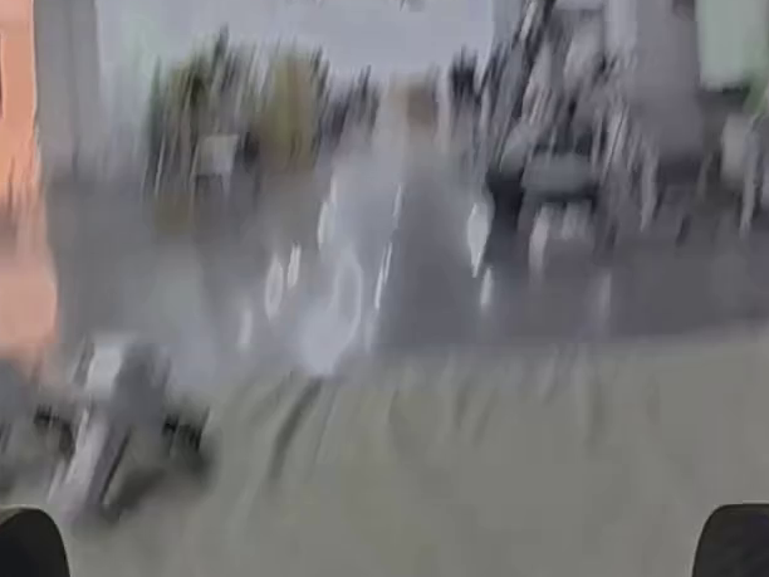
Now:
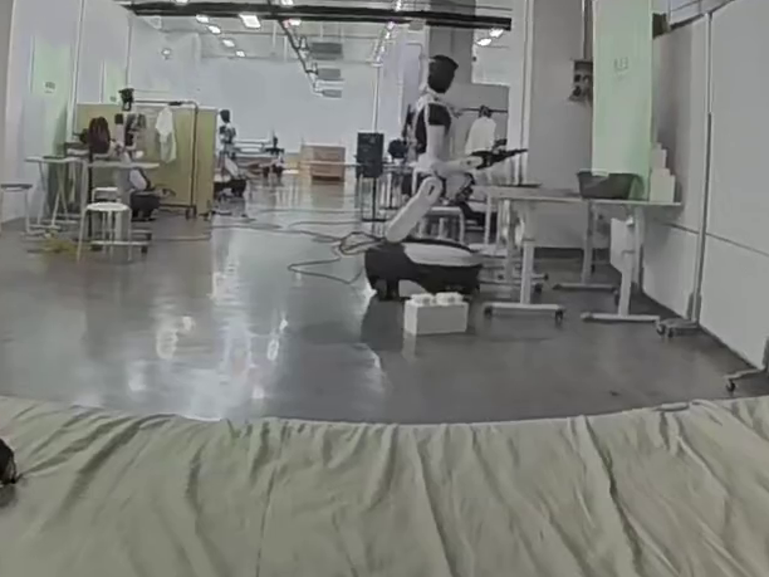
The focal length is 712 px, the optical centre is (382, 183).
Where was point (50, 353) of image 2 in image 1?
[167, 312]
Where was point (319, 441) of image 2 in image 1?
[514, 381]
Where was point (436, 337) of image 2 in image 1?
[562, 260]
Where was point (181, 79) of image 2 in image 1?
[273, 16]
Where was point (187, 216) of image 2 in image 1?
[292, 156]
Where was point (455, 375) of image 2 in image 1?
[581, 298]
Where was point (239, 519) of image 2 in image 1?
[456, 467]
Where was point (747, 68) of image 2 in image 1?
out of view
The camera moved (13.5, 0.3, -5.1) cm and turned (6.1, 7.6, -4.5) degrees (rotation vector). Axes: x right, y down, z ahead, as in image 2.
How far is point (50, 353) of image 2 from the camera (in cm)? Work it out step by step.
Match in image 1: (167, 312)
Lens distortion: too large to triangulate
Depth by eye ≈ 303.1 cm
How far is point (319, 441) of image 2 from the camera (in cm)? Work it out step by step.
Match in image 1: (514, 381)
Lens distortion: too large to triangulate
Depth by eye ≈ 110.7 cm
